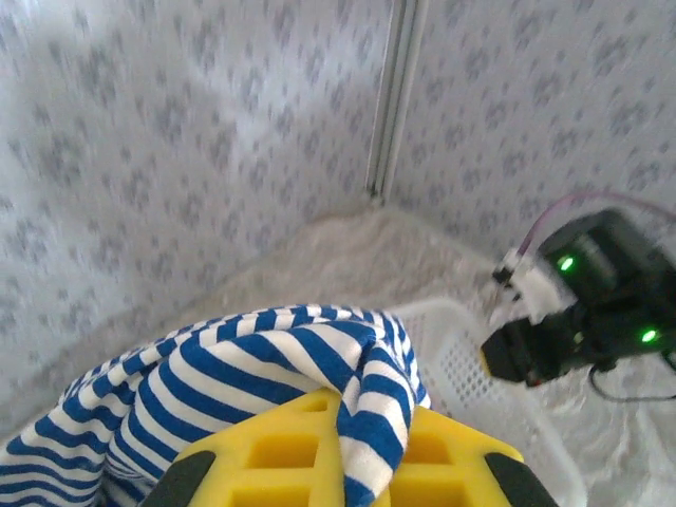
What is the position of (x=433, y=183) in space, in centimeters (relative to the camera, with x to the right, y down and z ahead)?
(18.0, -14.1, 82.6)

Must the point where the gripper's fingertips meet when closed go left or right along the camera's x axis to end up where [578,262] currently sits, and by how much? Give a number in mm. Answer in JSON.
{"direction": "right", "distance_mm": 191}

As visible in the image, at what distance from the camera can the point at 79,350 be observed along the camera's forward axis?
0.517 m

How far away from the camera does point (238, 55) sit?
47.7cm

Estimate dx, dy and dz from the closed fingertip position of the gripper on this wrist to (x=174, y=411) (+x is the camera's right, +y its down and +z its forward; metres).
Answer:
(-0.045, 0.006, 0.014)

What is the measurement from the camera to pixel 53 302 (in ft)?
1.490

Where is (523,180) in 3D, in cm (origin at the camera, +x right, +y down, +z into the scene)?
(30.5, -12.5, 69.8)

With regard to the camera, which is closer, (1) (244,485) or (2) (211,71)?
(1) (244,485)

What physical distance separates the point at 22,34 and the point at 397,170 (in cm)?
66.1

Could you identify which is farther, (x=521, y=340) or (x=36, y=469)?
(x=521, y=340)

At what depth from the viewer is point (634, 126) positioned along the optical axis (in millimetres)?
556

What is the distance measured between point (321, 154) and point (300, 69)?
0.546ft

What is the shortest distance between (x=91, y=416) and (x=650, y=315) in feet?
1.212

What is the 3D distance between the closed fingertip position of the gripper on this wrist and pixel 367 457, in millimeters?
34

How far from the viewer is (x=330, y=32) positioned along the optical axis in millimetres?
572

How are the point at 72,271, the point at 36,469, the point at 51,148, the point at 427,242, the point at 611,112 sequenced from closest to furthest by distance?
the point at 36,469 → the point at 51,148 → the point at 72,271 → the point at 611,112 → the point at 427,242

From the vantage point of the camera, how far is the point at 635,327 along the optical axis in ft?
1.079

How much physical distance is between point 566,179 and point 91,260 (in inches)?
26.63

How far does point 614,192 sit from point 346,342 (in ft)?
2.210

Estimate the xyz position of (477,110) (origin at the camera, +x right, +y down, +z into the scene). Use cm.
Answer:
(22.5, -24.0, 68.8)

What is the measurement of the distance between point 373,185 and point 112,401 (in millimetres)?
812

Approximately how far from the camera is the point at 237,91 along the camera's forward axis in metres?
0.502

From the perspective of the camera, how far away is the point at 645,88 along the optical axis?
0.526 meters

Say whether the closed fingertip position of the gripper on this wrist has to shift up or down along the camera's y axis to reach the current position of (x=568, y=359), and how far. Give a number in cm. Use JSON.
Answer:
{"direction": "down", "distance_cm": 6.4}

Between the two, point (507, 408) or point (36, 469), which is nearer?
point (36, 469)

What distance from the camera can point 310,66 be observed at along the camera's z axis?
578 millimetres

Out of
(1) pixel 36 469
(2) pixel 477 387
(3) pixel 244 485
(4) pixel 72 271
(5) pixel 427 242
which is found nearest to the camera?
(3) pixel 244 485
